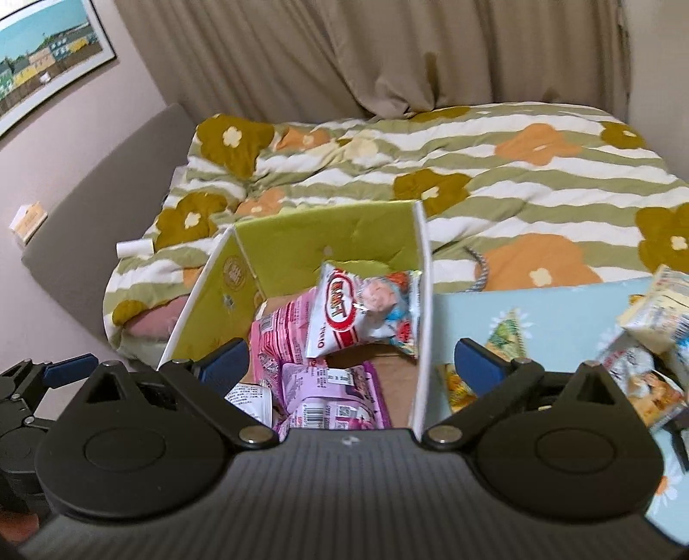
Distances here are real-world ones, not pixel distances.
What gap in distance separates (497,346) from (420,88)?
1.184m

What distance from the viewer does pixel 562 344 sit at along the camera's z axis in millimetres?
297

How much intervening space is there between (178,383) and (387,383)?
11.28 inches

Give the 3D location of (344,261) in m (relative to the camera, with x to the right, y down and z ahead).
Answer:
(-0.006, -0.009, 0.416)

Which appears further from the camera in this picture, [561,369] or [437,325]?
[437,325]

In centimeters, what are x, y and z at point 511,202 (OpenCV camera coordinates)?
(38.9, -15.7, 68.9)

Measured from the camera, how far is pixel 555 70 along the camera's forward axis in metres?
0.917

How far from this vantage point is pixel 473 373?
10.9 cm

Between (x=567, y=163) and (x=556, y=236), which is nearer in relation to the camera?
(x=556, y=236)

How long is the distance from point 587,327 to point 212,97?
1.665 meters

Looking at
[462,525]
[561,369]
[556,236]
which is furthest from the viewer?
[556,236]

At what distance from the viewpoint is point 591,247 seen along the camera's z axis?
0.552 metres

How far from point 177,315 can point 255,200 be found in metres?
0.504

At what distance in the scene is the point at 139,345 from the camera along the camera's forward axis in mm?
846

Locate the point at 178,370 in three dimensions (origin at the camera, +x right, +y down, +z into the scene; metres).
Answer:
(-0.050, 0.030, 0.081)

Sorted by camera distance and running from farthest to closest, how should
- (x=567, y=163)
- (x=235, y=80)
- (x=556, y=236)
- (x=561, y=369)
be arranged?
(x=235, y=80) → (x=567, y=163) → (x=556, y=236) → (x=561, y=369)

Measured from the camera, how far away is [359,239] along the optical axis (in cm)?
38.9

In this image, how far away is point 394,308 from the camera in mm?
322

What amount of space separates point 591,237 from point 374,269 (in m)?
0.540

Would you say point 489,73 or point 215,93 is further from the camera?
point 215,93

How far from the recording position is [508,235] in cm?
64.7

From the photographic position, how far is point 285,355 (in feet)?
1.054

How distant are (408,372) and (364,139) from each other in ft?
2.977
